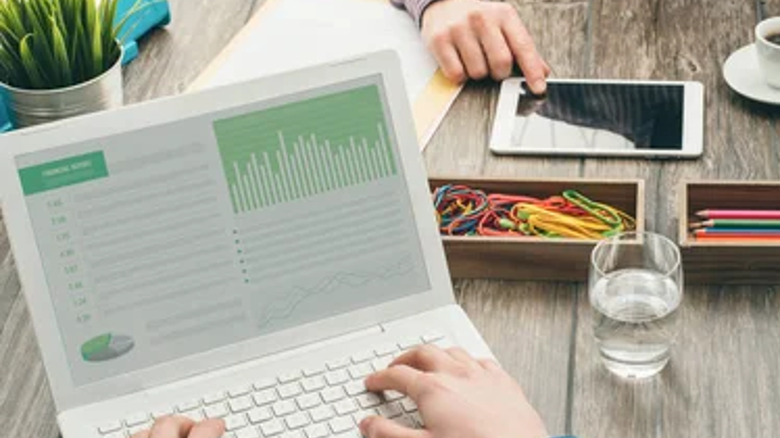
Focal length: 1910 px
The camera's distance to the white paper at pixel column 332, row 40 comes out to 2.0 m.
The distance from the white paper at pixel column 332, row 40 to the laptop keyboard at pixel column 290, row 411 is 0.6 m.
